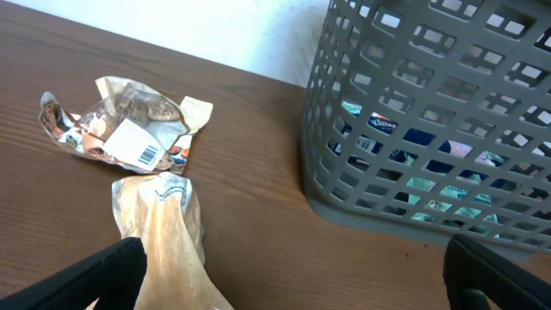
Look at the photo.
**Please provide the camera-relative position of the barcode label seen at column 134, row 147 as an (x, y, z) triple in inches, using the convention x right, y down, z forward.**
(-5.5, -0.3, 10.7)

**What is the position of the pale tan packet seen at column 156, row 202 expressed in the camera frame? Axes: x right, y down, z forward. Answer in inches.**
(-3.7, 1.4, 8.5)

